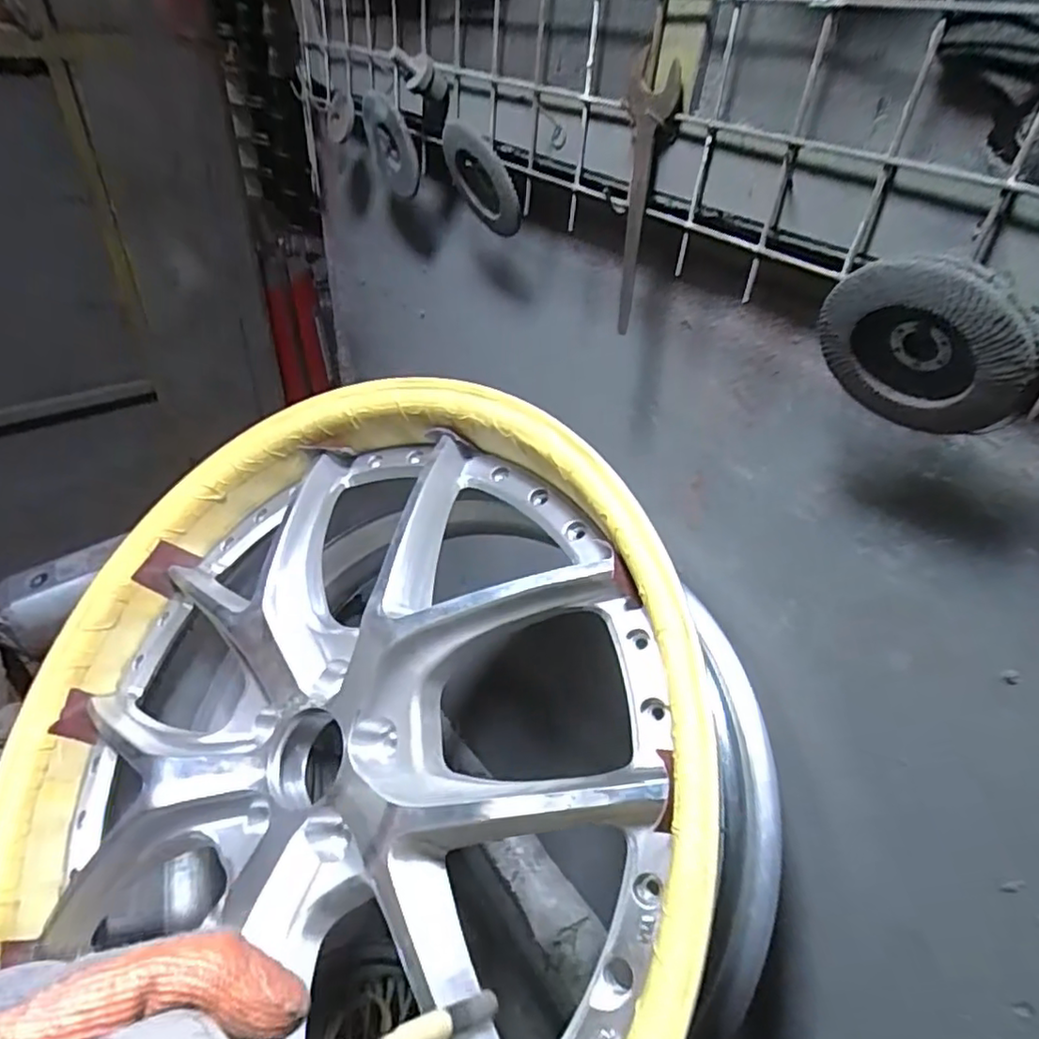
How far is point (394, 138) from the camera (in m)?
0.690
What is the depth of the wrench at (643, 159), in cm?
44.7
